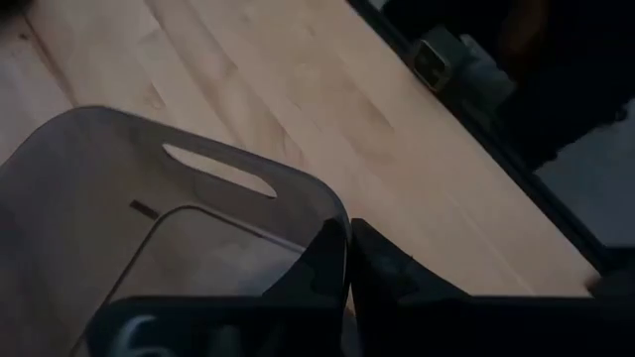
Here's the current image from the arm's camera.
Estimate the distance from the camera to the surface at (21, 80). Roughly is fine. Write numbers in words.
Forty centimetres.

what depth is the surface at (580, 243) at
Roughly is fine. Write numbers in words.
Twenty-nine centimetres.

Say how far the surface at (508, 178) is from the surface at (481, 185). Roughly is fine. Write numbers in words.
Three centimetres.

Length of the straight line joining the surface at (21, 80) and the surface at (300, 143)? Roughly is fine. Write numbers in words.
Thirty-six centimetres.

